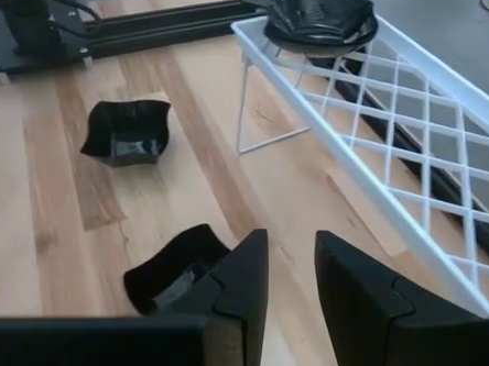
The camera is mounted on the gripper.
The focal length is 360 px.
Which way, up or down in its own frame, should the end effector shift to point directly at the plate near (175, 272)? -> Shift down.
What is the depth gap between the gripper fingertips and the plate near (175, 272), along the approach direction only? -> 0.165m more.
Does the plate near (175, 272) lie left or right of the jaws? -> Left, that's it.
